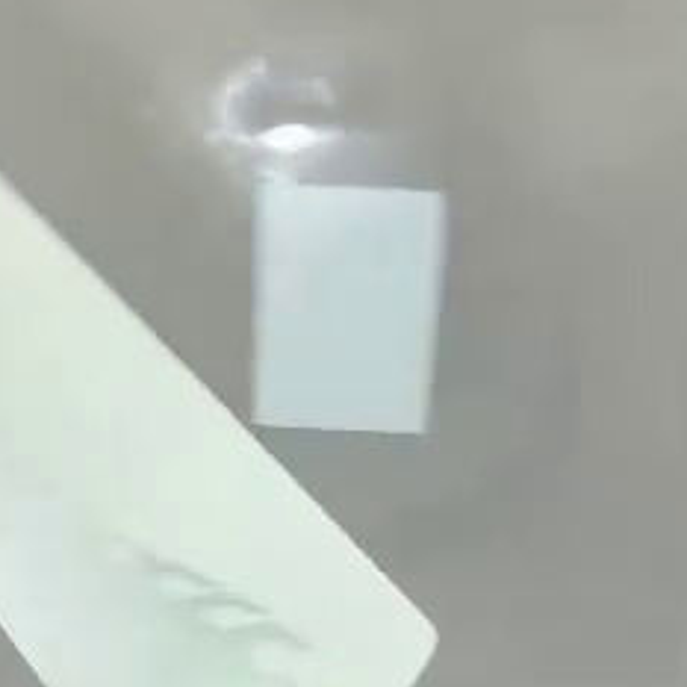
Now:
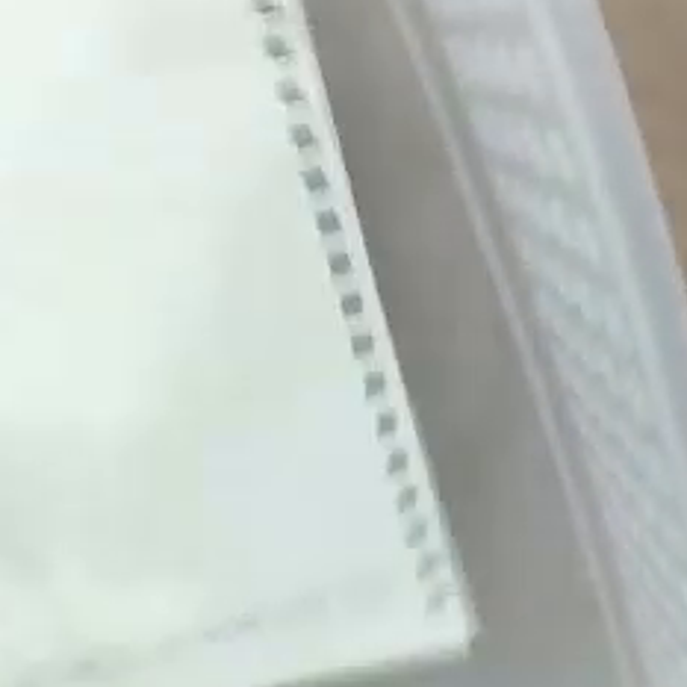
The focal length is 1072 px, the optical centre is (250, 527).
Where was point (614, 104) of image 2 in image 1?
out of view
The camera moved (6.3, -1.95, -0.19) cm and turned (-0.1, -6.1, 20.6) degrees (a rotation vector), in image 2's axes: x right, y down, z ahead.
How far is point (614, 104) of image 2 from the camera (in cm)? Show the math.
Same point in image 1: out of view, so can't triangulate
Estimated depth: about 11.4 cm
